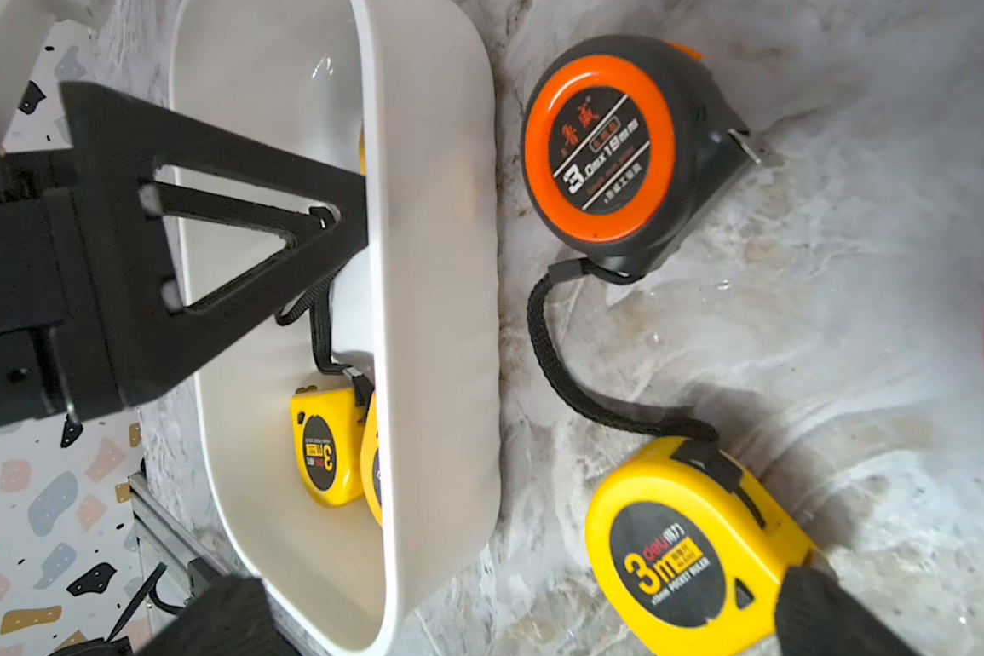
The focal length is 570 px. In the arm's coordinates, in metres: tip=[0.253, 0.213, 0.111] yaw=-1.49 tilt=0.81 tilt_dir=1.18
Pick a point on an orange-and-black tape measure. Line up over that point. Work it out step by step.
Orange-and-black tape measure: pixel (614, 146)
Where the gripper would land: (759, 431)
Gap right in the picture ≈ -0.025 m
Gap up in the picture ≈ 0.073 m
Picture right, in the arm's axes = (cos(yaw), sin(yaw)) = (cos(-1.49), sin(-1.49)) = (0.081, -0.997)
Picture up, in the arm's axes = (-sin(yaw), cos(yaw)) = (0.997, 0.081)
Move = gap right × picture right + gap up × picture up = -0.025 × (0.081, -0.997) + 0.073 × (0.997, 0.081) = (0.071, 0.031) m
New position = tip + move = (0.253, 0.213) + (0.071, 0.031) = (0.324, 0.244) m
Distance to move = √(0.071² + 0.031²) = 0.077 m
Lined up already (within 0.02 m)? 0.077 ≥ 0.02, so no
